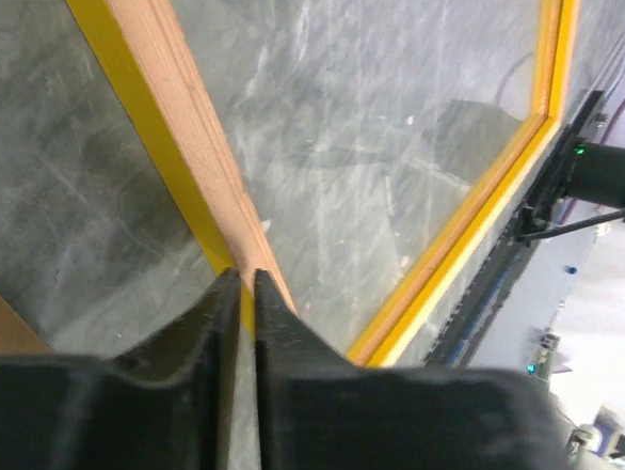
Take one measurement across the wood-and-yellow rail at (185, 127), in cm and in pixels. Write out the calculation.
Physical size ≈ 2.3 cm
Opposite edges: (146, 149), (215, 111)
Apparent size = √((215 - 146)² + (149 - 111)²) = 79 px
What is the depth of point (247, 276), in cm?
16.1
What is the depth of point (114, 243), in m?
0.139
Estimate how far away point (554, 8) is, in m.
0.343
